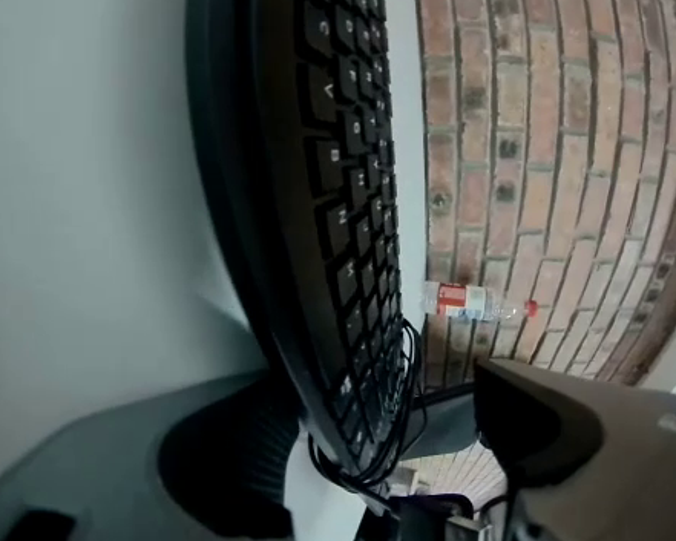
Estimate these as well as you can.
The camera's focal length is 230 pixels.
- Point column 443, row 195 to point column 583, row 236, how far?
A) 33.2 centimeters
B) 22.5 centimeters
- A) 33.2 centimeters
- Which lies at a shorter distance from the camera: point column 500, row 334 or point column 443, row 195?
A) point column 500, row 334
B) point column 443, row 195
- B) point column 443, row 195
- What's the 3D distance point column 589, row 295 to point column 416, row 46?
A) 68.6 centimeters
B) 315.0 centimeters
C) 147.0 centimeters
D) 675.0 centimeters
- A) 68.6 centimeters
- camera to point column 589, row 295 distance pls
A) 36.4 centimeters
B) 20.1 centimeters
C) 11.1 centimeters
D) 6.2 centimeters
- A) 36.4 centimeters
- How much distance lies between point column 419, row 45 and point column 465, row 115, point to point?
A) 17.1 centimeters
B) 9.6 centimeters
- A) 17.1 centimeters
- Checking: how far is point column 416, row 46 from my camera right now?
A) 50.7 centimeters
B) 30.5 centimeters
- B) 30.5 centimeters
